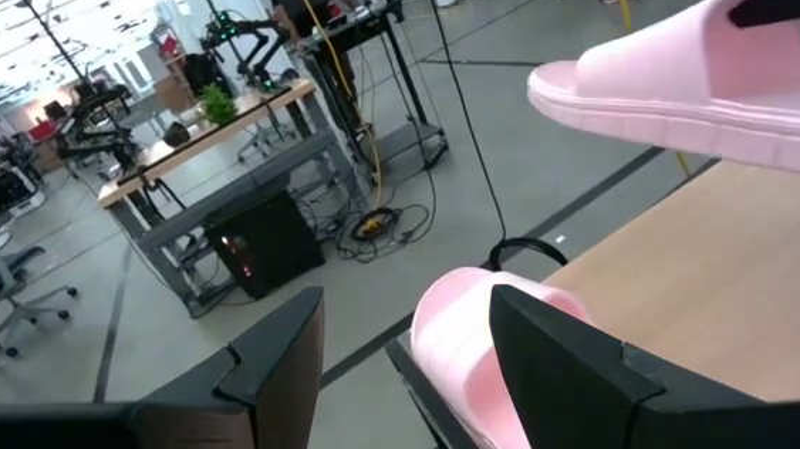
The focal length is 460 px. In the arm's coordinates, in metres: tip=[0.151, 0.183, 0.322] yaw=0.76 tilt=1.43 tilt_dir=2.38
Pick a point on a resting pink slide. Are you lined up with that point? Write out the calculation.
Resting pink slide: pixel (463, 351)
Going straight down, the gripper lands: below the image
Error right in the image ≈ 0.000 m
Error up in the image ≈ 0.110 m
Image right, in the arm's axes = (cos(yaw), sin(yaw)) = (cos(0.76), sin(0.76)) = (0.725, 0.689)
Image up, in the arm's axes = (-sin(yaw), cos(yaw)) = (-0.689, 0.725)
Move = error right × image right + error up × image up = 0.000 × (0.725, 0.689) + 0.110 × (-0.689, 0.725) = (-0.076, 0.080) m
Target = tip + move = (0.151, 0.183) + (-0.076, 0.080) = (0.075, 0.263) m
Distance to move = √((-0.076)² + 0.080²) = 0.110 m
Lined up (within 0.02 m)? 0.110 ≥ 0.02, so no
